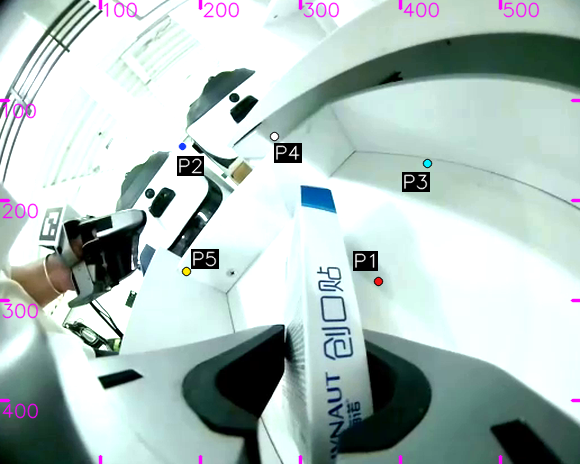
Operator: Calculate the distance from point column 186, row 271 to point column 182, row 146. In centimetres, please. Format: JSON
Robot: {"value_cm": 148.2}
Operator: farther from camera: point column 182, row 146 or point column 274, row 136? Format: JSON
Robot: {"value": "point column 182, row 146"}
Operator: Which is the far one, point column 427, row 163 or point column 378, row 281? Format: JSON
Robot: {"value": "point column 427, row 163"}
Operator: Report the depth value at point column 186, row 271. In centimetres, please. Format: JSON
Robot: {"value_cm": 20.2}
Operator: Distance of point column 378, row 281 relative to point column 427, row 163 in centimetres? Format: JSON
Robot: {"value_cm": 13.4}
